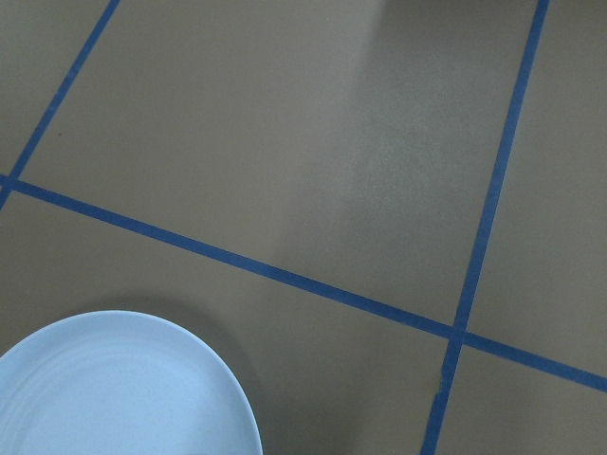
**Question:** What is the distance between the camera and pixel (31,53)?
**Answer:** 41.9 centimeters

**Question:** What is the distance between the camera and pixel (46,188)?
**Answer:** 38.1 centimeters

**Question:** What is the distance between the camera and pixel (552,395)?
**Answer:** 32.0 centimeters

**Question:** What is the distance between the camera and pixel (264,146)?
**Answer:** 38.3 centimeters

**Question:** What is the distance between the camera and pixel (265,359)?
**Answer:** 33.7 centimeters

**Question:** What is the distance between the camera and pixel (588,172)?
**Answer:** 36.4 centimeters

